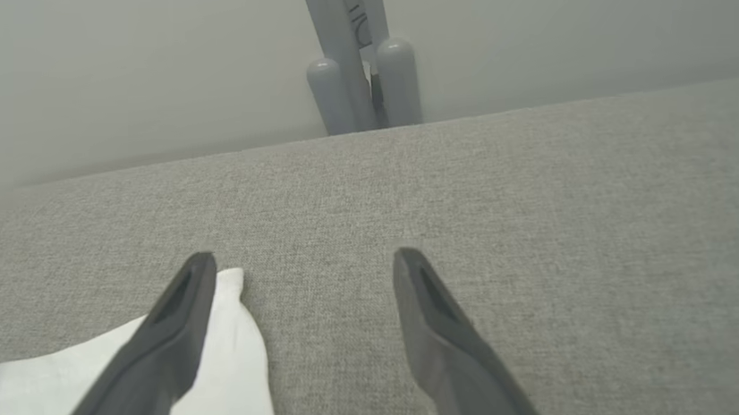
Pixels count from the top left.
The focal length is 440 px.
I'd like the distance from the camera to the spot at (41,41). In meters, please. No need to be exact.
0.41 meters
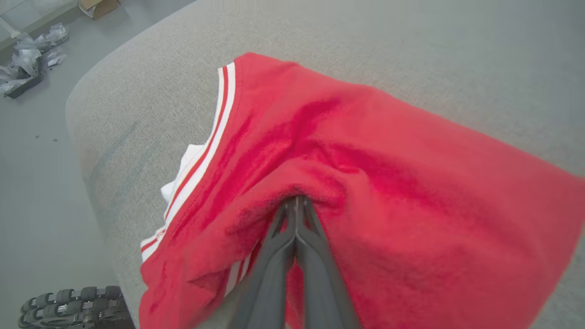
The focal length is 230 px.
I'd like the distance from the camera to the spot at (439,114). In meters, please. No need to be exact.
0.16 meters
